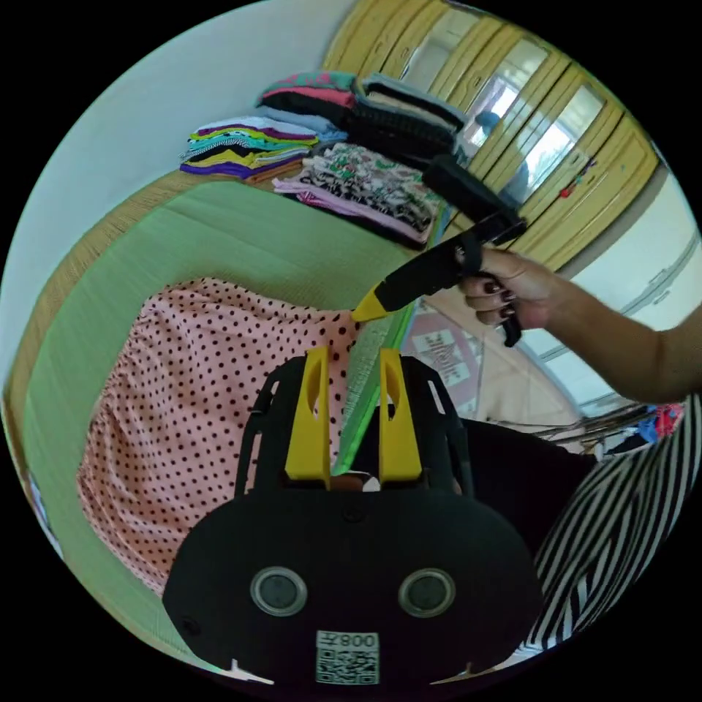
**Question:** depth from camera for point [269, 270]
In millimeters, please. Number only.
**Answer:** 383

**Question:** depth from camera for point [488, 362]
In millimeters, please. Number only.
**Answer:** 1439

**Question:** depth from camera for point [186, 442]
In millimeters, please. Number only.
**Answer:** 212

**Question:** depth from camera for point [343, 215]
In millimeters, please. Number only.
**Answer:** 530

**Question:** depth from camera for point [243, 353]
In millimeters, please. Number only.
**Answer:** 281

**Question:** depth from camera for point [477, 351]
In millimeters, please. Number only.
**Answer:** 1438

